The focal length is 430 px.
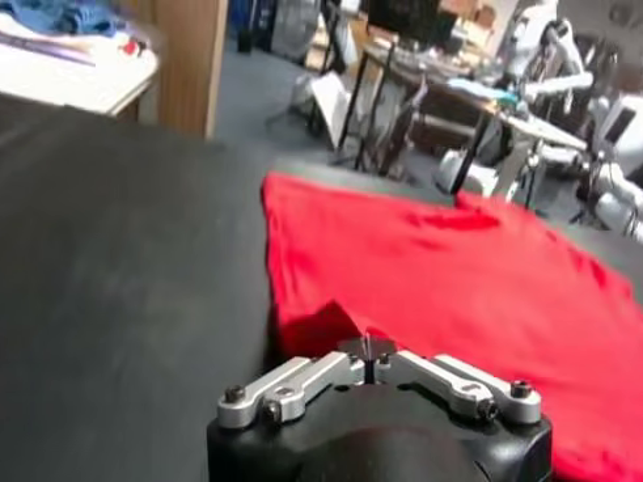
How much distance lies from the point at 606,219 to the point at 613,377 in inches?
73.17

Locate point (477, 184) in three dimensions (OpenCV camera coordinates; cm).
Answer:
(106.2, -38.7, 286.6)

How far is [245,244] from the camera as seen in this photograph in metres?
0.436

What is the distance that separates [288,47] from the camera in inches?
226.12

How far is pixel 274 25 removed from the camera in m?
5.718

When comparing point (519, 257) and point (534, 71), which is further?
point (534, 71)

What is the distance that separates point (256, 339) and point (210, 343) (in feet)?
0.112

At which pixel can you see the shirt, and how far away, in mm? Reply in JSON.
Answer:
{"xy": [478, 277], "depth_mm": 507}

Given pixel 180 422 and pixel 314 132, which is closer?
pixel 180 422

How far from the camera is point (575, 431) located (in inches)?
12.82

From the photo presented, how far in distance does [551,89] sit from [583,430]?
2.720 meters

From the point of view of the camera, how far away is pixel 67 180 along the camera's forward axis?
1.476ft

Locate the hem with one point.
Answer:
(380,324)

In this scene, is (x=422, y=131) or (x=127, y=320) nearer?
(x=127, y=320)

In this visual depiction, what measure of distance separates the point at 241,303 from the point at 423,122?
12.918 feet

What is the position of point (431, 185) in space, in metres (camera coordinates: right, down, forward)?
(0.832, -0.419, 3.203)

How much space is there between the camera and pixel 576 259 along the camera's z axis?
0.619 m

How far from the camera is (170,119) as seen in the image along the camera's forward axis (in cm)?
115.2

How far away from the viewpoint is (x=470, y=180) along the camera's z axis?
2880mm
